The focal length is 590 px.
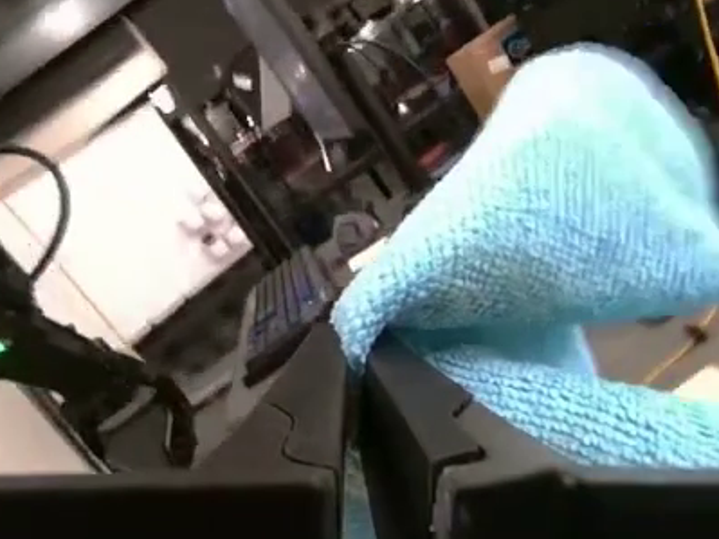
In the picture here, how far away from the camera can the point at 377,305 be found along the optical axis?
99 mm

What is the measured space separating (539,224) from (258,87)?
2.99 m

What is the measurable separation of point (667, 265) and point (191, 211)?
2831mm

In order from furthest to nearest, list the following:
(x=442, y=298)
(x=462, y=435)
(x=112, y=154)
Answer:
(x=112, y=154), (x=442, y=298), (x=462, y=435)

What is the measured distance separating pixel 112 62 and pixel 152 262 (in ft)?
3.57

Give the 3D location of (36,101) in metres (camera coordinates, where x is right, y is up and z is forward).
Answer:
(-1.659, 0.862, 2.827)

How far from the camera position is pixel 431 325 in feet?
0.34

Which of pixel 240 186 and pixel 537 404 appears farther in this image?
pixel 240 186

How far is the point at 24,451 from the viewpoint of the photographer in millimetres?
2689

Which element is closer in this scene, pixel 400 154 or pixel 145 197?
pixel 400 154

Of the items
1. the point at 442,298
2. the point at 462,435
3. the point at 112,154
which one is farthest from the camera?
the point at 112,154

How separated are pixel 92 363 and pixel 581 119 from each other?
40.5cm

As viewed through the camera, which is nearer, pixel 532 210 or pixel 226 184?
pixel 532 210

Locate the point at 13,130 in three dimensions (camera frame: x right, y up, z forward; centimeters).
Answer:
(-177.7, 71.2, 281.5)

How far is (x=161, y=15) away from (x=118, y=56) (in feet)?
1.03

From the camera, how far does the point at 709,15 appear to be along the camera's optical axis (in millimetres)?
2068

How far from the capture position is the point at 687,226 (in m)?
0.12

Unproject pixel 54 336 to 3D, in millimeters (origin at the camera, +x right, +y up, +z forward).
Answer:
(-200, -44, 368)

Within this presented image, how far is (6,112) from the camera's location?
2.80 meters

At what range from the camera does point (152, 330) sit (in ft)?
9.12

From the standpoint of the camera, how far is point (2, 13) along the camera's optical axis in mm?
2704

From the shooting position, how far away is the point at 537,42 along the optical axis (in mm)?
1933

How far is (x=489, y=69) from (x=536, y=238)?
84.69 inches
